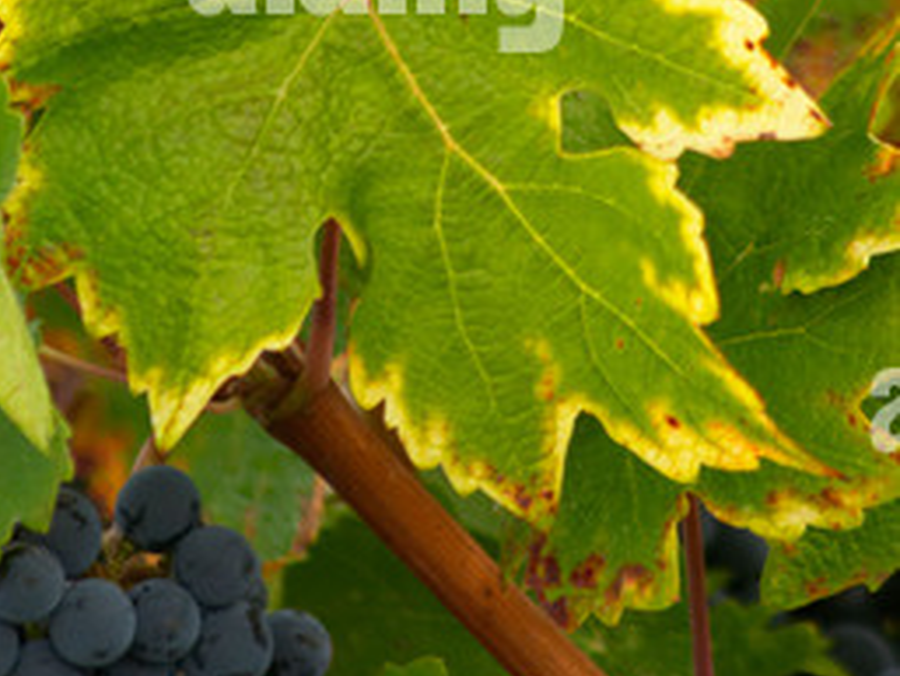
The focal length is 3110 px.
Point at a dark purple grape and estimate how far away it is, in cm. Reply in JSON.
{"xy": [92, 625], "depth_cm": 49.9}
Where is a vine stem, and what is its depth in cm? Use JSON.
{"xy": [457, 569], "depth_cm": 49.4}
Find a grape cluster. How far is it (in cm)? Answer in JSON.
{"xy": [117, 639], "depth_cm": 50.0}
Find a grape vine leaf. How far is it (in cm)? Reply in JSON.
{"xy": [390, 99], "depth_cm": 46.1}
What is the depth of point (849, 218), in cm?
48.1
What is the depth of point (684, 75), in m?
0.445
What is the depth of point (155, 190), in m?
0.455
